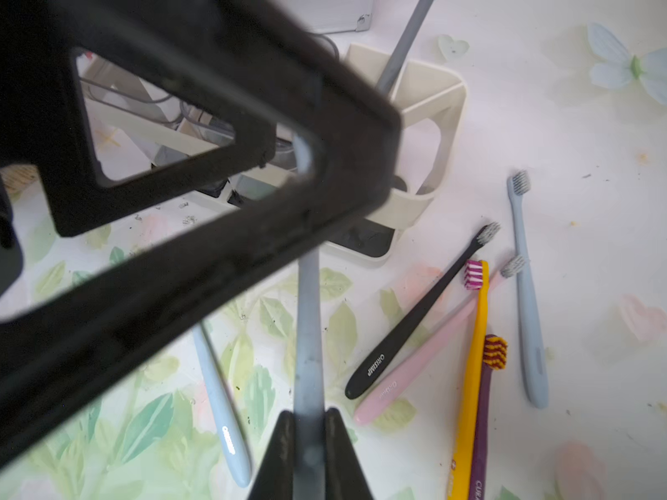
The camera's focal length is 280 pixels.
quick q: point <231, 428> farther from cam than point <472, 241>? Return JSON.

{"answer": false}

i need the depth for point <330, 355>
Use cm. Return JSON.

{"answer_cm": 22.3}

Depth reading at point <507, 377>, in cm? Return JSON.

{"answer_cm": 23.1}

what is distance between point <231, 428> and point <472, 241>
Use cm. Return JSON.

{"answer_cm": 24.4}

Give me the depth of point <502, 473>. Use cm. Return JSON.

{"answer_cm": 21.0}

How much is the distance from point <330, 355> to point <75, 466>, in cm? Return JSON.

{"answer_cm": 20.6}

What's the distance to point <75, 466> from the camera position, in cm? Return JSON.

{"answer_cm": 18.5}

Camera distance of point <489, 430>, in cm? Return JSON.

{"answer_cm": 21.8}

